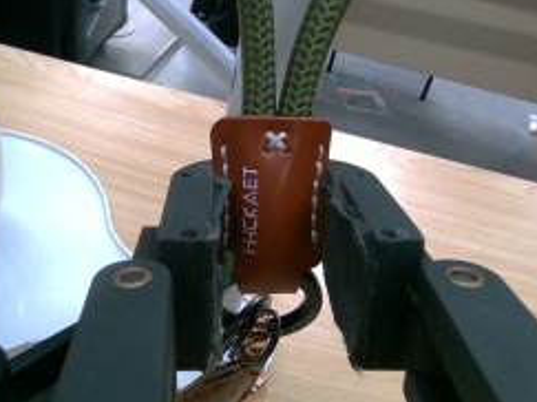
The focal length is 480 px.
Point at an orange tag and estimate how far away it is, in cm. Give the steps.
Position in the image: (268, 149)
Opposite edges: (270, 118), (270, 292)
Size in the image = 292 - 118 = 174 px
Physical size ≈ 3.5 cm
Distance = focal length * physical size / size in the image = 480 * 3.5 / 174 = 9.7 cm
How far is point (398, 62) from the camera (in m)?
1.399
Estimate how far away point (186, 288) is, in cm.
7.5
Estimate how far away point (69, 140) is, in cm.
32.4
